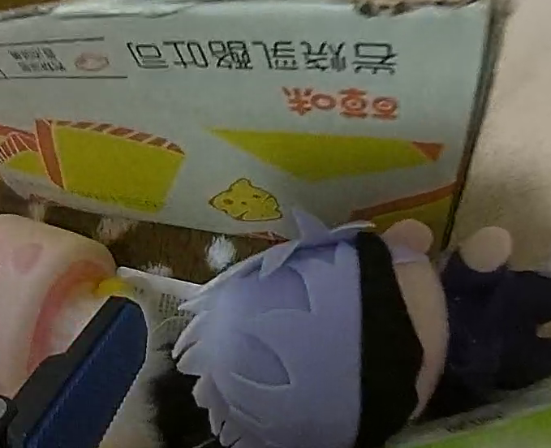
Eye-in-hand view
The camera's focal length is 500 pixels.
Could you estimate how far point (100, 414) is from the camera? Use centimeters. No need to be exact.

9 cm from the camera.

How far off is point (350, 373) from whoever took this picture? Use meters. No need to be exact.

Its depth is about 0.11 m.

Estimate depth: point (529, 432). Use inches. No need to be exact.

The depth is 4 in.

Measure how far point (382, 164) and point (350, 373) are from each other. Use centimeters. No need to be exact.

I get 5 cm.

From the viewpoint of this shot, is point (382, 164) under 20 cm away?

Yep

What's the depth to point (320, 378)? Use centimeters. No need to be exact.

Roughly 11 cm.

